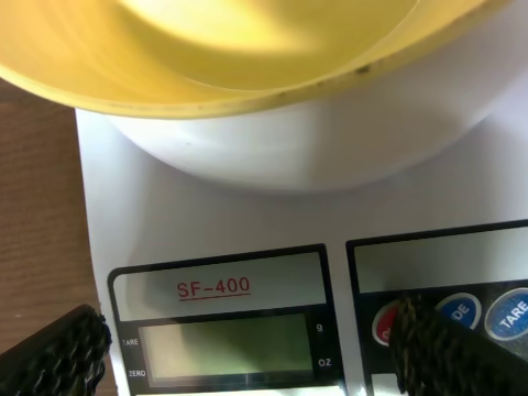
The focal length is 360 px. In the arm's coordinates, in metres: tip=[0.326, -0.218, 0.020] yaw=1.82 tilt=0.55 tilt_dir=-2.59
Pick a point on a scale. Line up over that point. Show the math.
Scale: pixel (222, 209)
Spot straight below the gripper: (250, 316)
Error right in the image ≈ -0.009 m
Error up in the image ≈ 0.031 m
Image right, in the arm's axes = (cos(yaw), sin(yaw)) = (cos(1.82), sin(1.82)) = (-0.247, 0.969)
Image up, in the arm's axes = (-sin(yaw), cos(yaw)) = (-0.969, -0.247)
Move = error right × image right + error up × image up = -0.009 × (-0.247, 0.969) + 0.031 × (-0.969, -0.247) = (-0.028, -0.016) m
Goal = tip + move = (0.326, -0.218) + (-0.028, -0.016) = (0.298, -0.234) m
Distance to move = √((-0.028)² + (-0.016)²) = 0.032 m
Lined up already (within 0.02 m)? 0.032 ≥ 0.02, so no
